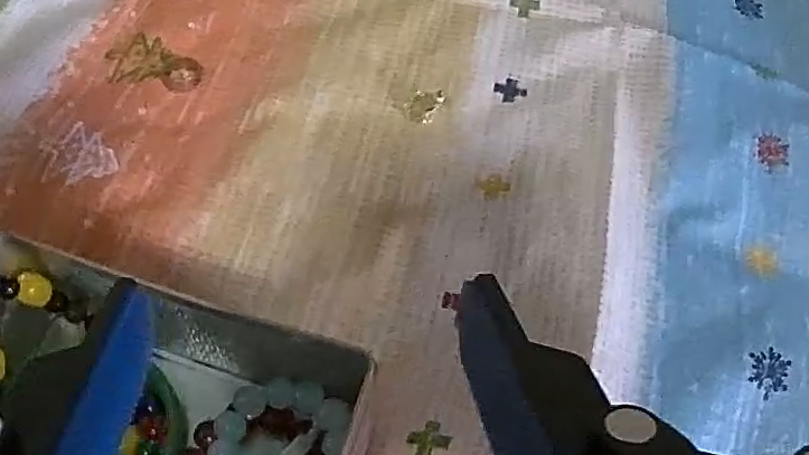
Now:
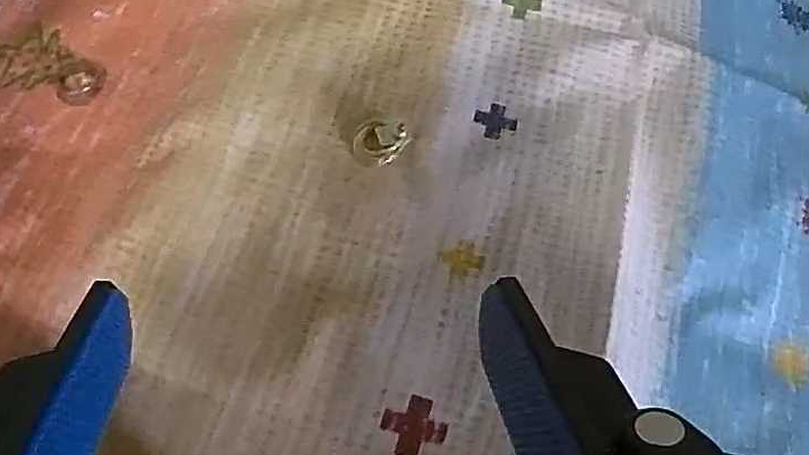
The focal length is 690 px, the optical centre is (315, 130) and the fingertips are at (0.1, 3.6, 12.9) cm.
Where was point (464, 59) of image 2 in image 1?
[484, 47]
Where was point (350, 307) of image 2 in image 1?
[412, 223]
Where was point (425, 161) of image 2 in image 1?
[459, 119]
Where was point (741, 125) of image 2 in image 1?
[703, 85]
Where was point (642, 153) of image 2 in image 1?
[625, 107]
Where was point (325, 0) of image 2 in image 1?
[373, 9]
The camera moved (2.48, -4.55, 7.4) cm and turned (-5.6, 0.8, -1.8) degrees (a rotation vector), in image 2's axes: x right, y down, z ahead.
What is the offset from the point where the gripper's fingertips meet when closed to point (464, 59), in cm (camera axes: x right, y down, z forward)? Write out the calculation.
Match in image 1: (484, 47)
Lens distortion: small
Without the rotation = (484, 47) rotated by (5.6, -0.8, 1.8) degrees = (480, -17)
Shift in y = -17 - 59 = -76 px
Pixels from centre = -17 - 130 = -147 px
Depth = (focal length × move down - pixels from centre × move ahead) / shift = (690 × (-4.55) - (-147) × 7.4) / (-76) = (-3139.5 - (-1087.8)) / (-76) = -2051.7 / (-76) = 27.0 cm
Right of the camera ≈ 6.0 cm
Down from the camera ≈ -2.8 cm
Offset = (right, down, depth) - fingertips = (6.0, -2.8, 27.0) - (0.1, 3.6, 12.9) = (5.9, -6.4, 14.1) cm
Between the fingers? no
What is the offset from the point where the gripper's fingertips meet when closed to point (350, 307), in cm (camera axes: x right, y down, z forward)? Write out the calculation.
Match in image 1: (412, 223)
Lens distortion: small
Without the rotation = (412, 223) rotated by (5.6, -0.8, 1.8) degrees = (400, 158)
Shift in y = 158 - 307 = -149 px
Pixels from centre = 158 - 130 = 28 px
Depth = (focal length × move down - pixels from centre × move ahead) / shift = (690 × (-4.55) - 28 × 7.4) / (-149) = (-3139.5 - 207.2) / (-149) = -3346.7 / (-149) = 22.5 cm
Right of the camera = (x - centre x) × depth / focal length = (350 - 315) × 22.5 / 690 = 1.1 cm
Down from the camera = (y - centre y) × depth / focal length = (307 - 130) × 22.5 / 690 = 5.8 cm
Offset = (right, down, depth) - fingertips = (1.1, 5.8, 22.5) - (0.1, 3.6, 12.9) = (1.0, 2.2, 9.6) cm
Between the fingers? no
